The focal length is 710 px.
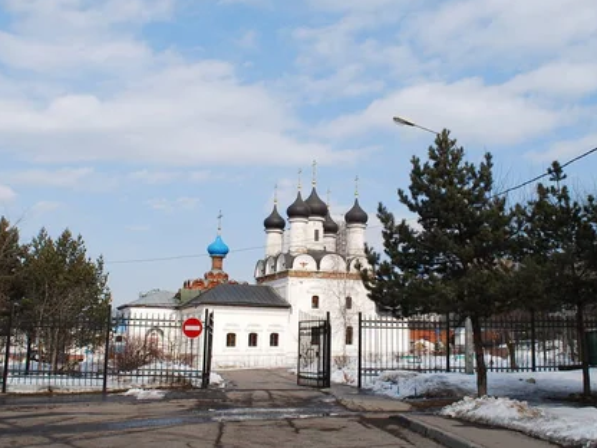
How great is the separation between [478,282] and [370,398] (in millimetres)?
4711

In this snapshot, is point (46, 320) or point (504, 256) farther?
point (46, 320)

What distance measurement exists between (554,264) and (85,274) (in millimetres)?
27204

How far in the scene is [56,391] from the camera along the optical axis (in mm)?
20163

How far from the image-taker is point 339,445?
10130mm

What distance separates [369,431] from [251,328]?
46602 mm

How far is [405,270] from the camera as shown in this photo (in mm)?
17022

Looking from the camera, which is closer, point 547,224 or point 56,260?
point 547,224

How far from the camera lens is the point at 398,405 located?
16550 millimetres

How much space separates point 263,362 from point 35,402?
3930cm

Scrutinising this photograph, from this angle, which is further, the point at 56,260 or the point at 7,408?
the point at 56,260

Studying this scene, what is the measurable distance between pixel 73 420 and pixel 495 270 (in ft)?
30.6

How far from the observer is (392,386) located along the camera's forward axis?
21642 millimetres

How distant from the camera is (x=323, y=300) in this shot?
204 ft

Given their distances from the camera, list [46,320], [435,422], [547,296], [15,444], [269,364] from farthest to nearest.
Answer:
[269,364] > [46,320] > [547,296] > [435,422] > [15,444]

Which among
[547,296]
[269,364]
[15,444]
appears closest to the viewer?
[15,444]

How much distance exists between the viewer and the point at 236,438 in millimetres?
10734

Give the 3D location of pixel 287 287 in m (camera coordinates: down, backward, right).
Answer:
(5.53, -61.66, -0.94)

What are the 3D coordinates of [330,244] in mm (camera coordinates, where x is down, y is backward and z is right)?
(2052, -70256, 3188)

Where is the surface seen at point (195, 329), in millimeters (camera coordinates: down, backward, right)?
(3050, -20604, -2970)

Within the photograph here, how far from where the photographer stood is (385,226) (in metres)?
17.6

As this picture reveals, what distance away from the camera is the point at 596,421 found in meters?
10.4

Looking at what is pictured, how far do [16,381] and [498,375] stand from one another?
15.1 metres
